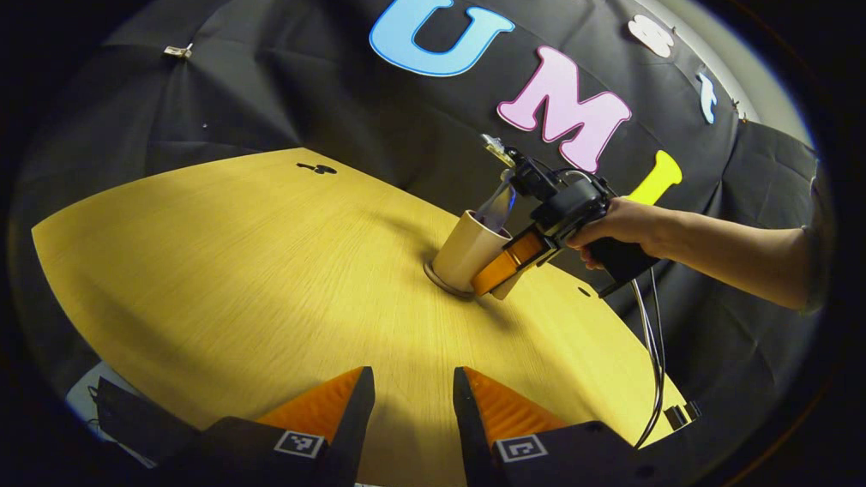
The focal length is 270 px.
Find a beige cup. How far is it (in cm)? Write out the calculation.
Location: (472, 246)
Edge pixels: (446, 240), (485, 266)
Span in the image = √((485 - 446)² + (266 - 240)²) = 47 px
Real span ≈ 6.5 cm
Distance = focal length · real span / span in the image = 270 · 6.5 / 47 = 37.3 cm
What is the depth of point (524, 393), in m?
0.23
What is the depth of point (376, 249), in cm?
38.4
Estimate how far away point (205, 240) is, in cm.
21.5
